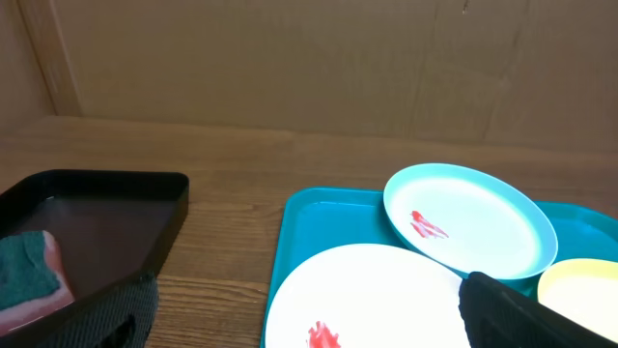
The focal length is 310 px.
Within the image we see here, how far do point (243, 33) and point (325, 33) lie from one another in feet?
0.476

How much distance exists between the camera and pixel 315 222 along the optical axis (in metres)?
0.375

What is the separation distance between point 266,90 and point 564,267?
51.0 cm

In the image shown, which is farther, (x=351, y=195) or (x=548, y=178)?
(x=548, y=178)

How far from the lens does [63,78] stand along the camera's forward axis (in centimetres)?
61.9

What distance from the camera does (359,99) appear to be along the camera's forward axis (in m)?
0.593

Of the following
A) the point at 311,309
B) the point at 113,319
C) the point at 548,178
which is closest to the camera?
the point at 113,319

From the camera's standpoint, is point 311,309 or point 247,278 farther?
point 247,278

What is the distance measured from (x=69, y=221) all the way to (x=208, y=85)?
0.344 m

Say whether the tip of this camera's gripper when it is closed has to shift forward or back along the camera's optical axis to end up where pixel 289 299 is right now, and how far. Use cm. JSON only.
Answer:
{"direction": "forward", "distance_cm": 17.0}

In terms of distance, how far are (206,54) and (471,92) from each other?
0.492 meters

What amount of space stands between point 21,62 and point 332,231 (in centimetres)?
66.7

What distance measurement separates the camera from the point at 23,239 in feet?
0.934

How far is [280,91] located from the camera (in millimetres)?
597

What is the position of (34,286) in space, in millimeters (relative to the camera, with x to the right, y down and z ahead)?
(-220, 89, 248)

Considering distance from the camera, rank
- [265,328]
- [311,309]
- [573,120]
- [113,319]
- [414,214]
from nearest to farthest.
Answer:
[113,319], [265,328], [311,309], [414,214], [573,120]

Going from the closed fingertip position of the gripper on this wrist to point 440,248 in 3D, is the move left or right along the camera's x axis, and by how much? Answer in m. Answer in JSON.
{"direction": "right", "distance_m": 0.143}

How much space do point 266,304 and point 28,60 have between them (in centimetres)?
67.6

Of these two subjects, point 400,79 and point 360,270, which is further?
point 400,79

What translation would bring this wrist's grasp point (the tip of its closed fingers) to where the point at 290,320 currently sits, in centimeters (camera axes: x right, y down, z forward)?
(-1.5, 8.5, 16.0)

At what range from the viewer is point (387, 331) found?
0.257 metres

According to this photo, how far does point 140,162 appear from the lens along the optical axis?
19.12 inches

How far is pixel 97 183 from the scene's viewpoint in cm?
38.0

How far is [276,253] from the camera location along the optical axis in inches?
12.20

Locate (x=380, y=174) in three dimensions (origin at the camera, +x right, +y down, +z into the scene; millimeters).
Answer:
(112, -1, 490)

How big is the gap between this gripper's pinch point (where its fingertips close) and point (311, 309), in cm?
19.5

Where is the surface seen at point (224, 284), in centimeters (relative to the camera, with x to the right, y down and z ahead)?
(-8.0, 10.4, 29.6)
